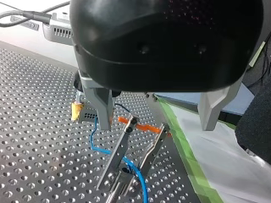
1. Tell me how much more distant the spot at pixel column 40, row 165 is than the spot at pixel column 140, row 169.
15.3cm
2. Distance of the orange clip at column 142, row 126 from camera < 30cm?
Yes
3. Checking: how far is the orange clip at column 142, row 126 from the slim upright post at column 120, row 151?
2.4cm
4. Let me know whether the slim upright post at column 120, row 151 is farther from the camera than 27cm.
No
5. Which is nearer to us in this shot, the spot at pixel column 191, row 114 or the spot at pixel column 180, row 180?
The spot at pixel column 180, row 180
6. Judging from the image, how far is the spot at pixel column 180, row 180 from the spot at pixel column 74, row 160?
18.5cm
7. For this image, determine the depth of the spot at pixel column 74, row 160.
38.0cm
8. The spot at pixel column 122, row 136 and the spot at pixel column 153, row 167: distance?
29.0cm
